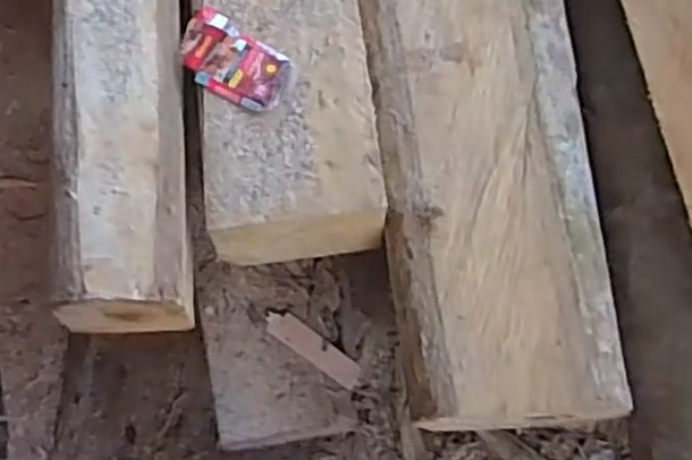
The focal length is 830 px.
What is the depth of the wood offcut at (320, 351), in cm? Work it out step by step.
Edge pixels: (267, 314), (360, 385)
Physical size ~ 16.8 cm
Apparent size = sqrt((360 - 267)**2 + (385 - 314)**2) = 117 px
Distance = focal length * physical size / apparent size = 830 * 16.8 / 117 = 119.2 cm
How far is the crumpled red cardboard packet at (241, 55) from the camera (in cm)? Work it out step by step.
Edge pixels: (184, 33), (281, 97)
Physical size ~ 13.2 cm
Apparent size = sqrt((281 - 184)**2 + (97 - 33)**2) = 116 px
Distance = focal length * physical size / apparent size = 830 * 13.2 / 116 = 94.4 cm
